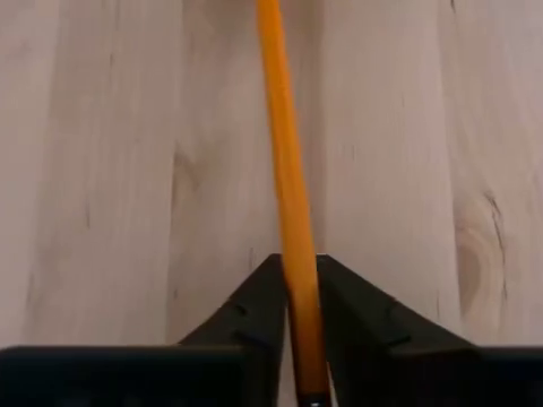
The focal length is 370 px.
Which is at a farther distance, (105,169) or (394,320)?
(105,169)

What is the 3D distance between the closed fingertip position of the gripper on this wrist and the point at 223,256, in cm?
2.7

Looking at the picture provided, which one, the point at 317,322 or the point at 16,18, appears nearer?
the point at 317,322

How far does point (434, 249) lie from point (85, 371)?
10.8 centimetres

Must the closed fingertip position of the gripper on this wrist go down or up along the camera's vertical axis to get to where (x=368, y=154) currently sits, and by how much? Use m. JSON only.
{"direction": "up", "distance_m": 0.036}

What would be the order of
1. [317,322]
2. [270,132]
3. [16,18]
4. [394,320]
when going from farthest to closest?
[16,18] → [270,132] → [317,322] → [394,320]

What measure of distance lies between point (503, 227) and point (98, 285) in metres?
0.131

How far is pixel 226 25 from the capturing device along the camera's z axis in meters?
0.132

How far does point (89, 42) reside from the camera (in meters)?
0.132

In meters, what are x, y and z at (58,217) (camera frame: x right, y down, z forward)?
(-0.071, 0.005, 0.120)

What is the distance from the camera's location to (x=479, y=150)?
4.81 inches

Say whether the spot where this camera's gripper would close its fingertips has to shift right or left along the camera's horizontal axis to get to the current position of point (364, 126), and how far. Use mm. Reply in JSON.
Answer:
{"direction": "right", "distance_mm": 22}

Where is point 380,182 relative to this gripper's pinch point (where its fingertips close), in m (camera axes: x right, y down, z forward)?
(0.026, -0.026, 0.012)

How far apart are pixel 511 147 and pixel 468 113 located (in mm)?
18

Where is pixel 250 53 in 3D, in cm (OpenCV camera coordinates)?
(-0.7, -5.3, 13.0)

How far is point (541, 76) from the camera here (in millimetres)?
127

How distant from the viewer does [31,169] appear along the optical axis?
123 millimetres

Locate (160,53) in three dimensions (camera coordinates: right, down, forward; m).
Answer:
(-0.040, -0.053, 0.130)

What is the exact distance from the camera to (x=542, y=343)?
0.366 feet

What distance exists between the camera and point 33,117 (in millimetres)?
127

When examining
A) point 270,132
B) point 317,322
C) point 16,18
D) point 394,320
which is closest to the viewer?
point 394,320

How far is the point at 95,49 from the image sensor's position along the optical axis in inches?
5.16

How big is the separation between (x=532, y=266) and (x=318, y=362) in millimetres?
80

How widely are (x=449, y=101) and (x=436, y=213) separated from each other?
0.039m

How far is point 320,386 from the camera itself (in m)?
0.084

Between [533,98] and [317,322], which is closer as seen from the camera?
[317,322]

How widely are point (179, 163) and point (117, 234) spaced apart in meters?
0.031
